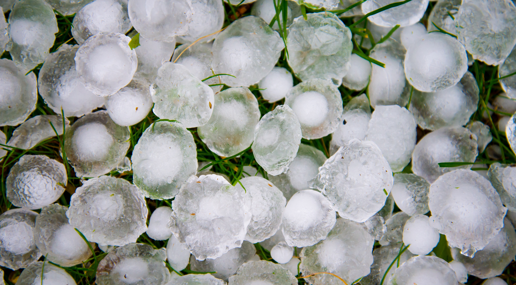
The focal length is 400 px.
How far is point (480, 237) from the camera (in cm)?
14.4
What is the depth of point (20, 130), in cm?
16.3
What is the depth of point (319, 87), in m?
0.155
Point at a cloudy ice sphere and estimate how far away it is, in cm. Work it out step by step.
Pixel: (465, 210)
Edge pixels: (448, 172), (484, 246)
Apparent size = sqrt((484 - 448)^2 + (246 - 172)^2) = 82 px
Physical size ≈ 3.0 cm
Distance = focal length * physical size / apparent size = 400 * 3.0 / 82 = 14.6 cm
